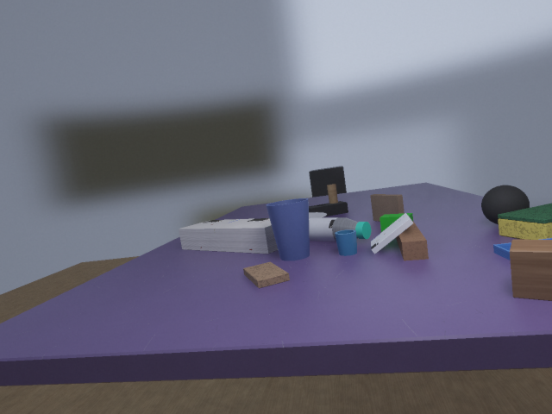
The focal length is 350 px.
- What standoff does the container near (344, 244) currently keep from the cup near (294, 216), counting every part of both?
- About 0.042 m.
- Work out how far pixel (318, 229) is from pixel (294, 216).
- About 0.115 m.
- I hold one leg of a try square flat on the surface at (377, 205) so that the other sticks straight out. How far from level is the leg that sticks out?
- About 0°.
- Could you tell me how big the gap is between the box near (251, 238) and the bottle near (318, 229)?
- About 0.011 m.
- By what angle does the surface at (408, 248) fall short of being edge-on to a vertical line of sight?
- About 0°.
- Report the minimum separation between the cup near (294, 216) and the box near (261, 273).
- About 0.037 m.
